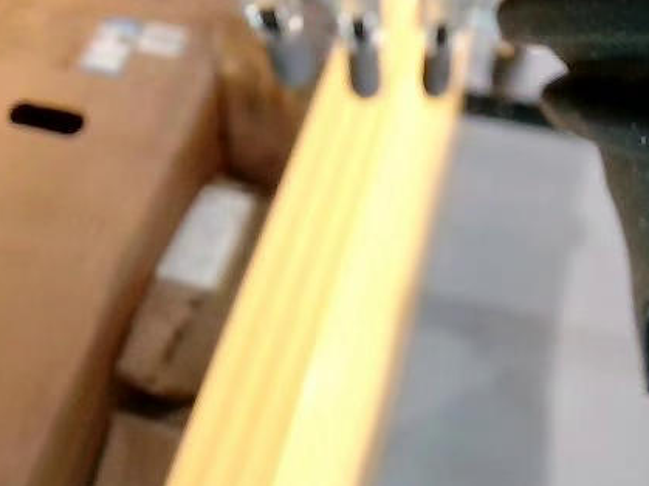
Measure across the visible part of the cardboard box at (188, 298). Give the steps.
Real size ≈ 20.9 cm
Opposite edges: (151, 394), (232, 185)
Apparent size = √((232 − 151)² + (394 − 185)²) = 224 px
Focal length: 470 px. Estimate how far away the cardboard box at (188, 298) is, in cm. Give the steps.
Distance = focal length × real size / apparent size = 470 × 20.9 / 224 = 43.9 cm
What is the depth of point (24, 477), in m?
0.365
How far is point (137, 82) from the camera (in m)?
0.473
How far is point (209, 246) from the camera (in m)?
0.466
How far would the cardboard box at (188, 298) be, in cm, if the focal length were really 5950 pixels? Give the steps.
Distance = focal length × real size / apparent size = 5950 × 20.9 / 224 = 555.2 cm
